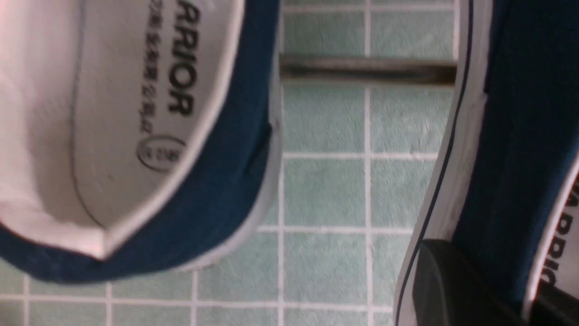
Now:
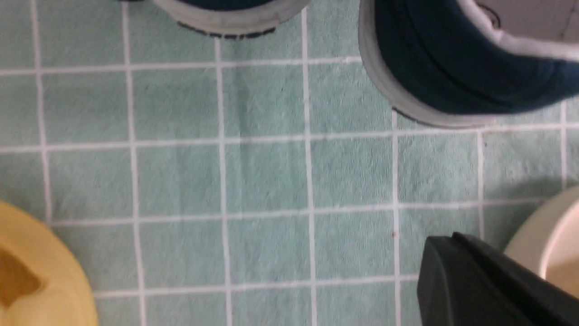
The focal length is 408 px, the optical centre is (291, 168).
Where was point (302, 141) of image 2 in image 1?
[275, 308]
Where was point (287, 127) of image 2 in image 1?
[260, 292]
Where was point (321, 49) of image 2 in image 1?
[298, 217]
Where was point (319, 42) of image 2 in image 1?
[296, 210]
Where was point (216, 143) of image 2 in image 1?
[188, 306]
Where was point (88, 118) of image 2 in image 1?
hidden
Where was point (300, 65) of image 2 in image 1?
[276, 230]
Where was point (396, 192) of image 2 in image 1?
out of view
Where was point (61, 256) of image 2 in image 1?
out of view
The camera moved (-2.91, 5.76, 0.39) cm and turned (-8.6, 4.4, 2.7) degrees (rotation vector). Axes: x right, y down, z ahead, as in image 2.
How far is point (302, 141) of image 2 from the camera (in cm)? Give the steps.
Same point in image 1: (275, 308)
Lens distortion: small
With the camera's turn undone = (275, 308) rotated by (8.6, -4.4, -2.7) degrees = (250, 244)
Shift in y = 244 - 141 = 103 px
Pixels from centre = 244 - 168 = 76 px
Depth = (focal length * move down - pixels from centre * move ahead) / shift = (408 * 5.76 - 76 * 0.39) / 103 = (2350.08 - 29.64) / 103 = 2320.44 / 103 = 22.5 cm
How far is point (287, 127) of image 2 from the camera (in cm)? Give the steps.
Same point in image 1: (260, 292)
Lens distortion: small
With the camera's turn undone = (260, 292) rotated by (8.6, -4.4, -2.7) degrees = (234, 230)
Shift in y = 230 - 127 = 103 px
Pixels from centre = 230 - 168 = 62 px
Depth = (focal length * move down - pixels from centre * move ahead) / shift = (408 * 5.76 - 62 * 0.39) / 103 = (2350.08 - 24.18) / 103 = 2325.9 / 103 = 22.6 cm
